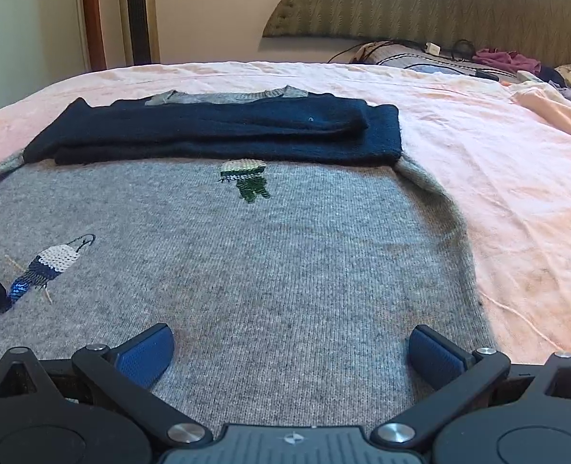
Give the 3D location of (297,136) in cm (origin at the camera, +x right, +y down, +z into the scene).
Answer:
(0.9, -8.1, 29.4)

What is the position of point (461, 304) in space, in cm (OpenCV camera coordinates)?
(8.3, 3.4, 15.1)

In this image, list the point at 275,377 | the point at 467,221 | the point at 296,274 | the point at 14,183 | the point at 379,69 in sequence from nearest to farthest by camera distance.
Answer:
the point at 275,377, the point at 296,274, the point at 467,221, the point at 14,183, the point at 379,69

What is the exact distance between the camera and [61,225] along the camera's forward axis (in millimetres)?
210

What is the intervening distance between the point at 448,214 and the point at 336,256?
80 mm

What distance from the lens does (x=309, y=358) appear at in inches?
5.24

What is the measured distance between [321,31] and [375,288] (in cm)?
132.4

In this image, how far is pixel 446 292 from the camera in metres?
0.159

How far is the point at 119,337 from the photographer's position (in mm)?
140

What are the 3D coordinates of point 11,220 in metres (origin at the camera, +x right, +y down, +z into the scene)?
(-0.210, -0.011, 0.214)

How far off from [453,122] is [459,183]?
0.152 metres

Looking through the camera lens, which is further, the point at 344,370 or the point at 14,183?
the point at 14,183

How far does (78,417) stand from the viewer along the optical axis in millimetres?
53

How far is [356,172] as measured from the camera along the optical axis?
0.257 metres

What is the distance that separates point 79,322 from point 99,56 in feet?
5.186

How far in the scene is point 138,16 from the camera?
3.347ft

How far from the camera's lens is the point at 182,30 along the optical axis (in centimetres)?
124.9

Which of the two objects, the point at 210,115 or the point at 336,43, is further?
the point at 336,43

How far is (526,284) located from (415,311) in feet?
0.235

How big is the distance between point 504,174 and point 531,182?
26 millimetres

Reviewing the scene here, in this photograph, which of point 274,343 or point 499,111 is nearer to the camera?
point 274,343

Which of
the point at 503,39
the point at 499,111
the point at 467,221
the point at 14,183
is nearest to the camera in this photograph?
the point at 467,221

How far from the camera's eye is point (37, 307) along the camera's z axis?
5.90 inches
